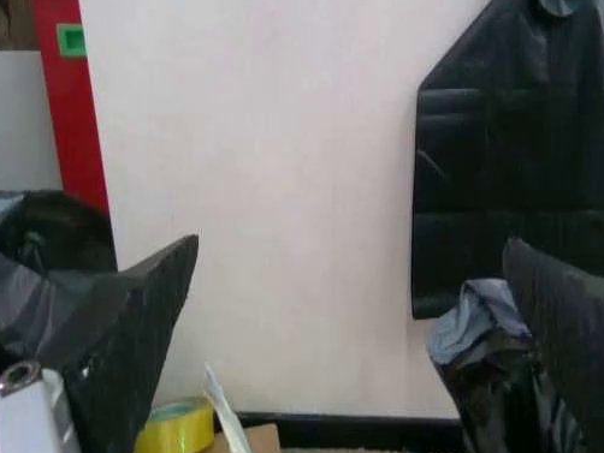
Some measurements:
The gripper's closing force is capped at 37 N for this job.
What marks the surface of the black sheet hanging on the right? It has horizontal crease lines running across it.
what is distance of the garbage bag seen at (469, 321) to the camera
Say it as you would aloud. forty centimetres
Tell me how far it is between the spot at (341, 113) and the garbage bag seen at (469, 321). Say it as you would aloud. twenty-six centimetres
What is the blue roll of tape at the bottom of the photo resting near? The roll is yellow, not blue; it's beside some brown cardboard.
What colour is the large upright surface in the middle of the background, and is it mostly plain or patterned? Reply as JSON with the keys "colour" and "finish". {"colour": "white", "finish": "plain"}
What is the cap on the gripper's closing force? The closing force is capped at 37 N.
